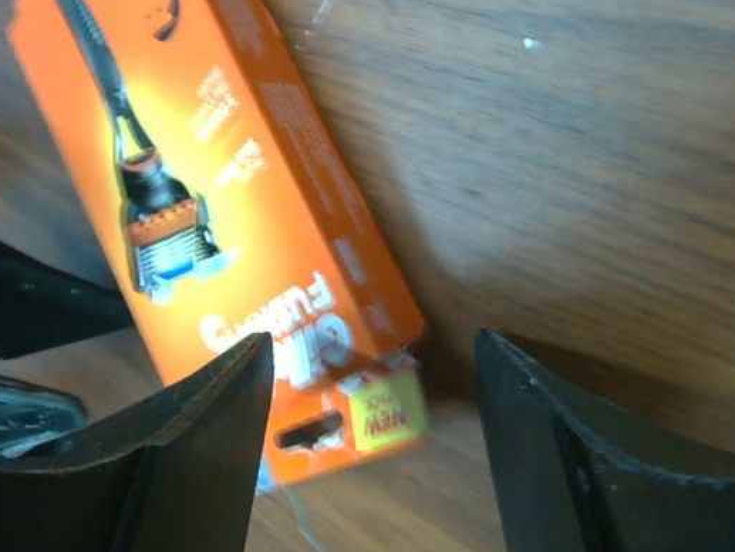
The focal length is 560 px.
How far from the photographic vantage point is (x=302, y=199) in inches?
5.91

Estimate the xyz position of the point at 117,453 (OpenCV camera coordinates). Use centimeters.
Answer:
(-3.1, 2.2, 7.0)

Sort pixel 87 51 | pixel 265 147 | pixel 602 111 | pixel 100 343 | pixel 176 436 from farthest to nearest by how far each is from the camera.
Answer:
pixel 100 343
pixel 87 51
pixel 265 147
pixel 602 111
pixel 176 436

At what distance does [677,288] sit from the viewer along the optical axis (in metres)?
0.122

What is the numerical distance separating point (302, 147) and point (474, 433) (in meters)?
0.095

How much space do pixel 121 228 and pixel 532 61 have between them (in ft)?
0.491

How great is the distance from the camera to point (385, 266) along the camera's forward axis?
15.9cm

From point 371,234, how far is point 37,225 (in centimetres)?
21.7

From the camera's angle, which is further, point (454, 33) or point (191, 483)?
point (454, 33)

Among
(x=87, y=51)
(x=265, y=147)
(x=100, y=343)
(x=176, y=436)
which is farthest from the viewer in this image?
(x=100, y=343)

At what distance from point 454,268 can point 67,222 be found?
0.684 feet

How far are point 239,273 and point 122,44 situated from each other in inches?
3.26

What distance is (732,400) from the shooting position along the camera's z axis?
120mm

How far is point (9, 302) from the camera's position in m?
0.239

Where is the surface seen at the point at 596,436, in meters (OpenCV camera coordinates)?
(0.032, 0.023, 0.078)

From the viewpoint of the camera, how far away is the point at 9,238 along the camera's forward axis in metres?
0.315

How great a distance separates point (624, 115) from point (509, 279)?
4.7cm

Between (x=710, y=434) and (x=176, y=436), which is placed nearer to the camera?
(x=176, y=436)

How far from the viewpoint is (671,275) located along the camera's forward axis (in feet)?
0.399

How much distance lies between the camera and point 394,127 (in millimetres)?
155

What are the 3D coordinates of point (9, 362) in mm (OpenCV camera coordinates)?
(-225, 54, 351)

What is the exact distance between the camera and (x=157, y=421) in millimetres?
87
